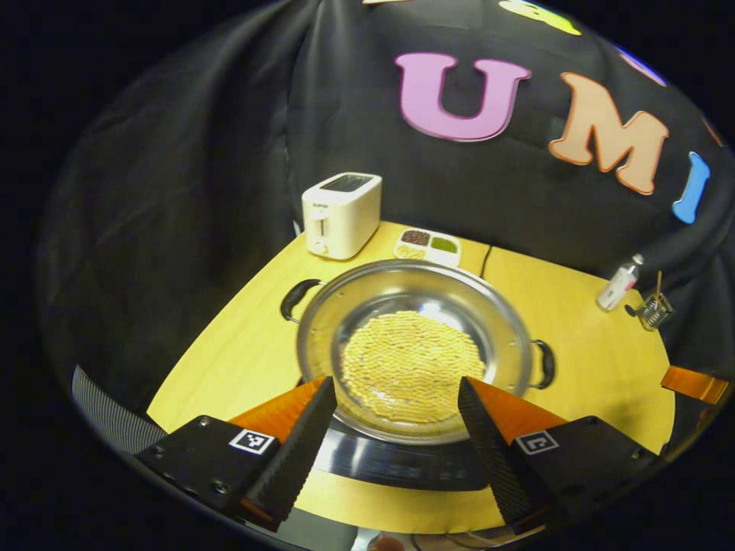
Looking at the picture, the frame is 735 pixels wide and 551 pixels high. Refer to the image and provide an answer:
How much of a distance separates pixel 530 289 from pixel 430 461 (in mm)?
463

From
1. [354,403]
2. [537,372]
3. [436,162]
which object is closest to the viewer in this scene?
[354,403]

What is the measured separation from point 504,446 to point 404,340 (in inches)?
10.78

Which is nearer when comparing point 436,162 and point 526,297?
point 526,297

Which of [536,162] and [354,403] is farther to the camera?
[536,162]

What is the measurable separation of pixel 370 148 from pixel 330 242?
0.32 metres

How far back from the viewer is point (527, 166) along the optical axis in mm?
432

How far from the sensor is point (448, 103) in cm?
41.5

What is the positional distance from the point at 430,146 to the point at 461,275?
405mm

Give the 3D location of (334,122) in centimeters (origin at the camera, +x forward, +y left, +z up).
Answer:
(55.7, 10.7, 48.4)

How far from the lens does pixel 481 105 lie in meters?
0.38

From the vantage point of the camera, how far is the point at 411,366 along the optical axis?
300 mm

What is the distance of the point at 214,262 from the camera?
0.61 meters

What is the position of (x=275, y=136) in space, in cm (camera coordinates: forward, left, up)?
(60.4, 29.9, 48.1)

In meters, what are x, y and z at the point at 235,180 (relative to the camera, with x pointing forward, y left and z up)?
(0.566, 0.376, 0.298)

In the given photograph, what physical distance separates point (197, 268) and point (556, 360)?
86.0 cm

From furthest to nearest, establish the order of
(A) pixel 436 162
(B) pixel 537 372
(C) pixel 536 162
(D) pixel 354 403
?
(A) pixel 436 162
(C) pixel 536 162
(B) pixel 537 372
(D) pixel 354 403

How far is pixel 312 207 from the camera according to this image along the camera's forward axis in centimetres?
48.1

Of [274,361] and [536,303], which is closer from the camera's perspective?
[274,361]

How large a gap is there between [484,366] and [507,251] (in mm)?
445

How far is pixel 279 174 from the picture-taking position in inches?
27.77

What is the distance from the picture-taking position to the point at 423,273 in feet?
1.12

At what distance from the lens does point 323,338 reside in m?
0.30
